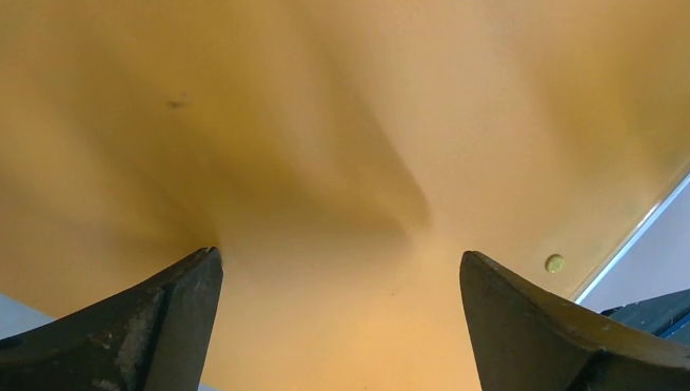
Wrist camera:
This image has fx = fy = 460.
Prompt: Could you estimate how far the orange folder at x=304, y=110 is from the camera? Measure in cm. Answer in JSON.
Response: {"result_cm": 14.3}

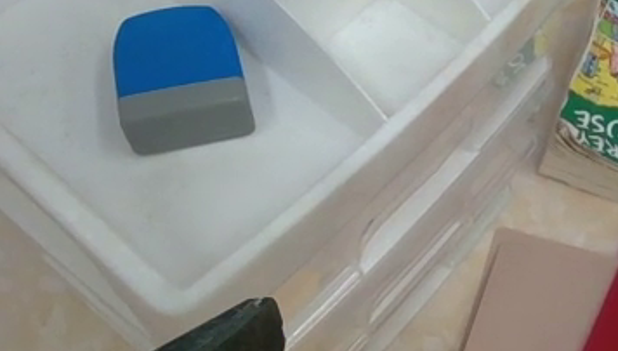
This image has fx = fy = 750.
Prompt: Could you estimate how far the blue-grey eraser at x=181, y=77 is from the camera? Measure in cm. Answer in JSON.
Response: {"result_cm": 28.5}

